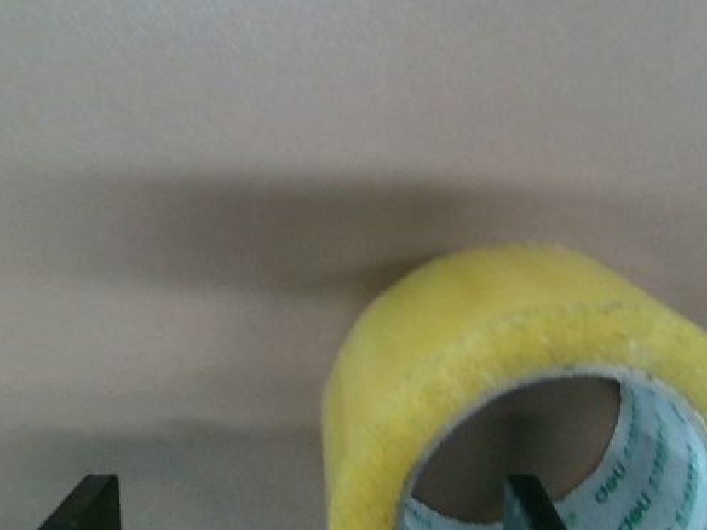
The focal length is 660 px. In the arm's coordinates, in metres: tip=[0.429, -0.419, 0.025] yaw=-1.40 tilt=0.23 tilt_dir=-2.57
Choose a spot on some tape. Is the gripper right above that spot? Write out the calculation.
Tape: pixel (488, 322)
Where the gripper would land: (309, 421)
Offset right in the image: about 0.037 m
Offset up in the image: about 0.050 m
Image right, in the arm's axes = (cos(yaw), sin(yaw)) = (cos(-1.40), sin(-1.40)) = (0.170, -0.985)
Image up, in the arm's axes = (-sin(yaw), cos(yaw)) = (0.985, 0.170)
Move = offset right * image right + offset up * image up = 0.037 * (0.170, -0.985) + 0.050 * (0.985, 0.170) = (0.056, -0.028) m
New position = tip + move = (0.429, -0.419) + (0.056, -0.028) = (0.485, -0.447) m
Length of the move = sqrt(0.056^2 + (-0.028)^2) = 0.063 m
Lined up (within 0.02 m)? 0.063 >= 0.02, so no
